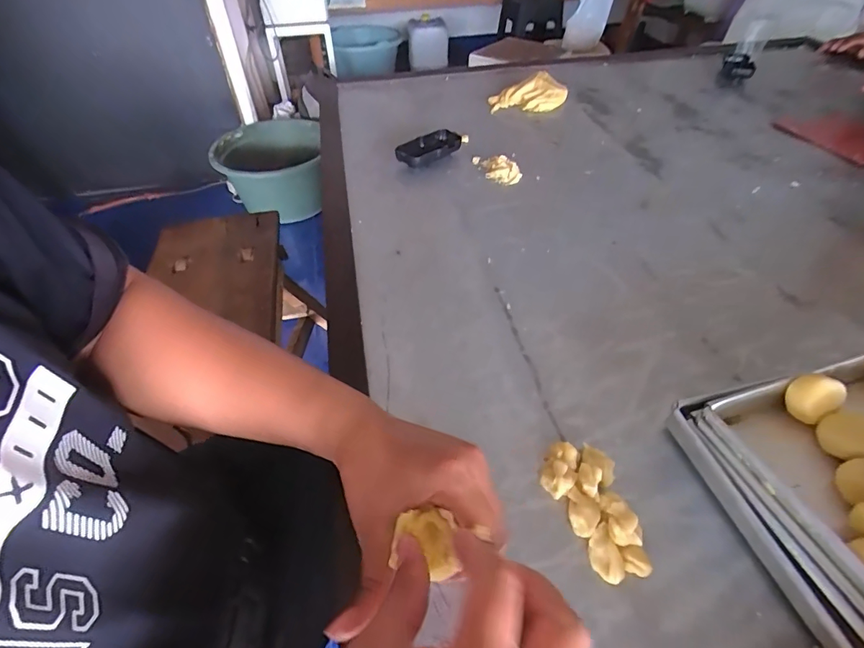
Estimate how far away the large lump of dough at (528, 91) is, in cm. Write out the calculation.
Endpoints: (491, 112), (555, 79)
Actual size ≈ 14.2 cm
Size in pixels = √((555 − 491)² + (112 − 79)²) = 72 px
Focal length ≈ 440 px
Distance from the camera = focal length × actual size ÷ size in pixels = 440 × 14.2 ÷ 72 = 86.8 cm
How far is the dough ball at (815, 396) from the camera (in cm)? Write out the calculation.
Endpoints: (784, 399), (846, 399)
Actual size ≈ 4.6 cm
Size in pixels = 846 − 784 = 62 px
Distance from the camera = focal length × actual size ÷ size in pixels = 440 × 4.6 ÷ 62 = 32.6 cm
